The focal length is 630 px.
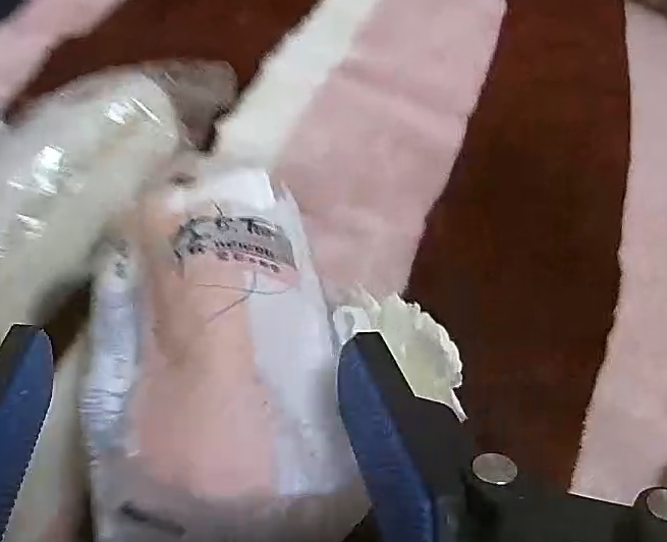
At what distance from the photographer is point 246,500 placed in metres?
0.100

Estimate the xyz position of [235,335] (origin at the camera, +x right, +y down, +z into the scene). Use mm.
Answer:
(-19, 13, 124)

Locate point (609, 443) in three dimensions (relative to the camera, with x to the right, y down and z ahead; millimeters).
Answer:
(93, 58, 188)

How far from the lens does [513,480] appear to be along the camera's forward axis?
85 mm

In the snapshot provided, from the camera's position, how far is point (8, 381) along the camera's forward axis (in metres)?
0.092

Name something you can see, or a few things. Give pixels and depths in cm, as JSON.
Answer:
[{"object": "plastic wrapper", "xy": [229, 364], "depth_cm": 11.9}]

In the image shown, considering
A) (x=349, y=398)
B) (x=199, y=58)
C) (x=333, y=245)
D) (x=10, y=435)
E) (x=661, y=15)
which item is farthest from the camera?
(x=661, y=15)

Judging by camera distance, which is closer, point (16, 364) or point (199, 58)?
point (16, 364)

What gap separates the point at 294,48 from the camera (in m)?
0.240

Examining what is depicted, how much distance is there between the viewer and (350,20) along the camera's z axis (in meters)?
0.257

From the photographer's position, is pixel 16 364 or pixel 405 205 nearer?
pixel 16 364

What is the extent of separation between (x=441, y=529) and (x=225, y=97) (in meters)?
0.180

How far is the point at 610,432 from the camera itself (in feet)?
0.624

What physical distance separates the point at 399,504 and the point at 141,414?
0.053 meters

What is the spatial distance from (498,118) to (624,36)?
14.1 cm

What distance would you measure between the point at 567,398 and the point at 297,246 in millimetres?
106

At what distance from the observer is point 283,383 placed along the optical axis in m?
0.119

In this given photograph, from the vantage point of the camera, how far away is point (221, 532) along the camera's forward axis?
0.099m
